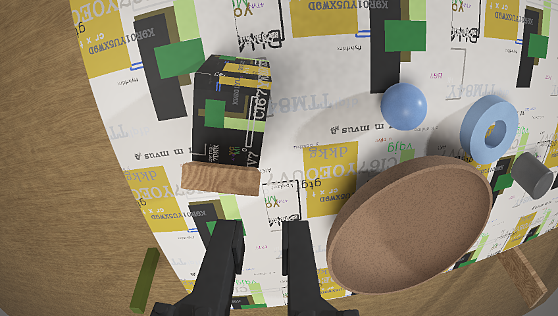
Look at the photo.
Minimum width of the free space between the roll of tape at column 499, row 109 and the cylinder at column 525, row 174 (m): 0.06
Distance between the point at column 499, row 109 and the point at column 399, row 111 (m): 0.12
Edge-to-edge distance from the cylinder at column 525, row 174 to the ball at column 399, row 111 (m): 0.19
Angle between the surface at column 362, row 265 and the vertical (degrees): 46
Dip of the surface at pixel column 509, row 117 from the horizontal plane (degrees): 0
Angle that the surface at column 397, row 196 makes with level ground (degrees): 0
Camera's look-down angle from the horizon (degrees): 58
